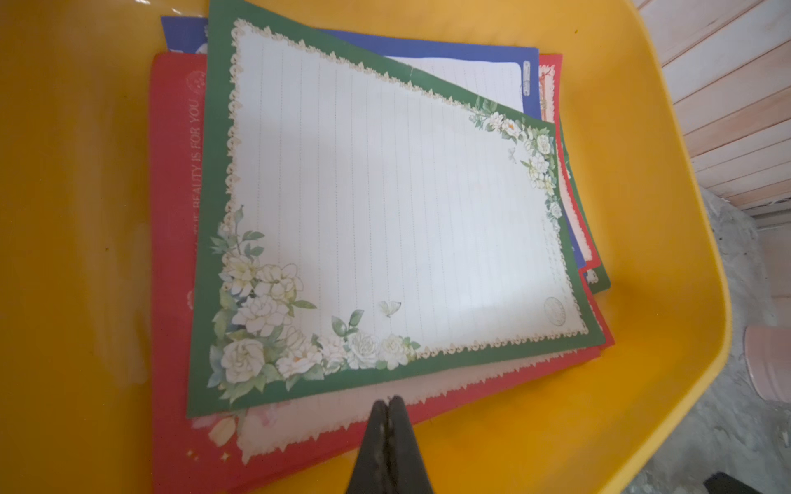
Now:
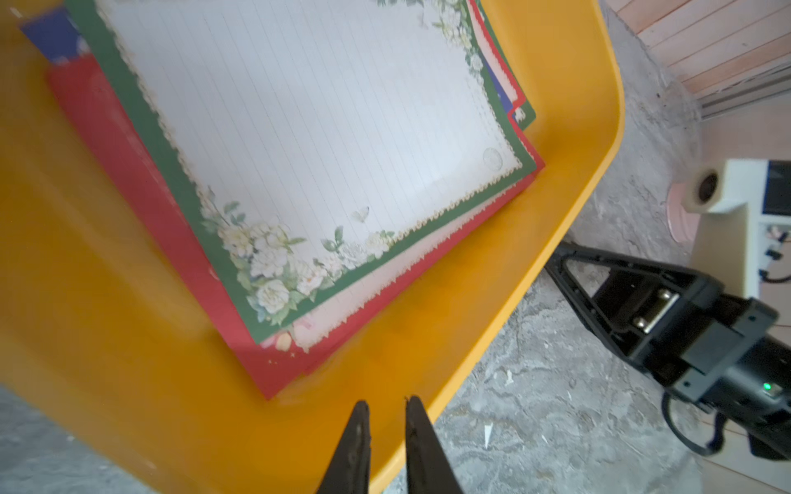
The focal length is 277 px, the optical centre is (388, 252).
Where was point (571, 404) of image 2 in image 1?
out of view
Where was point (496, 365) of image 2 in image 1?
out of view
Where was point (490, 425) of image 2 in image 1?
out of view
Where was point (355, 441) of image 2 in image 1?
on the gripper
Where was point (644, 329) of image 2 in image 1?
out of view
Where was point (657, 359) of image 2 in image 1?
moved
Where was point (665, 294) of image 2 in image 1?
out of view
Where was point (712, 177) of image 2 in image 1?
moved
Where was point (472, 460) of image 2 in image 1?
out of view
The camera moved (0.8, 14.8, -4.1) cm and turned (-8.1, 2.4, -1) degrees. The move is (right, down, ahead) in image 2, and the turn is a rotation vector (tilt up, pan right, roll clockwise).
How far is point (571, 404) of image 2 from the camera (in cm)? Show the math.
Same point in image 1: out of view, so can't triangulate
Estimated depth ~ 29.3 cm
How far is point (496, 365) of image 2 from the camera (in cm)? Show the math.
Same point in image 1: out of view, so can't triangulate
Estimated depth ~ 24.3 cm
